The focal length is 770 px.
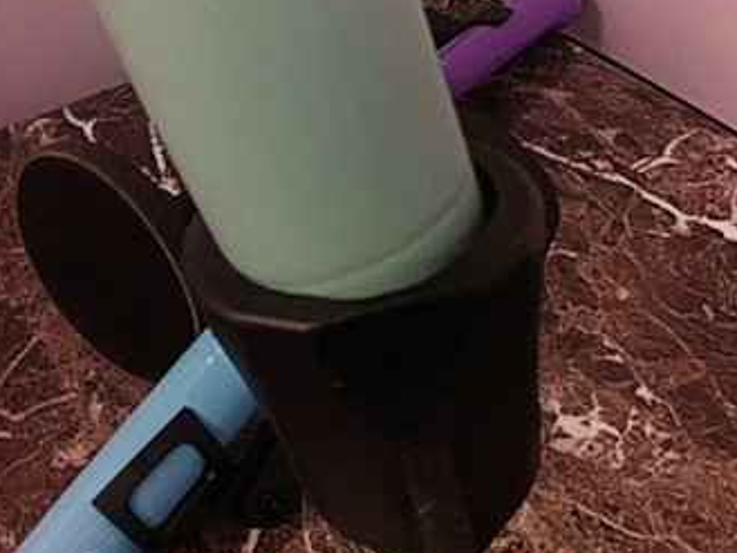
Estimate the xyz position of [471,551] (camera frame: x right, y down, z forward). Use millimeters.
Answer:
(11, 31, 81)

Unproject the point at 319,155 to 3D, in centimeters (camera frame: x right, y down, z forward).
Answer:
(-0.5, -1.1, 7.0)

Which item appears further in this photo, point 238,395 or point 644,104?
point 644,104

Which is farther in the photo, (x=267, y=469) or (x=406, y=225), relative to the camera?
(x=267, y=469)

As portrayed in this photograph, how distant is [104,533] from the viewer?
22.2 cm

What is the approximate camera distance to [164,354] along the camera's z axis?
1.003 ft

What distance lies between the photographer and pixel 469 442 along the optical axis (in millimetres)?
88

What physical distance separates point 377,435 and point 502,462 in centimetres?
2.0

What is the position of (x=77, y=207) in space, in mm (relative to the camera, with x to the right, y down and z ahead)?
(-112, -25, 280)

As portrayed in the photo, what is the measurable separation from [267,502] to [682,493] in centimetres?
15.7

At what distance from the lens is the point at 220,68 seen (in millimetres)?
65

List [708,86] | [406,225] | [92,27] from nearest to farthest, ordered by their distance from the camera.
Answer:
1. [406,225]
2. [708,86]
3. [92,27]

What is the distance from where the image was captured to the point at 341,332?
0.076 meters

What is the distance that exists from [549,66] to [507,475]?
0.471 metres

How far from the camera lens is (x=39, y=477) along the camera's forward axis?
0.292 m

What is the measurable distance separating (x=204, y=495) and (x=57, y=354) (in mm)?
137

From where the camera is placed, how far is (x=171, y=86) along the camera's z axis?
0.222ft

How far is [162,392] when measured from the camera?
0.814 ft

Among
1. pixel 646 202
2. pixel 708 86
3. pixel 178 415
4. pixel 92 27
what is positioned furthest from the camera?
pixel 92 27

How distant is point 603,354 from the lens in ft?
1.074

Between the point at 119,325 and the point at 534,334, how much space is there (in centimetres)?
25.7

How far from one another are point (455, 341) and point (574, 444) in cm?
23.5
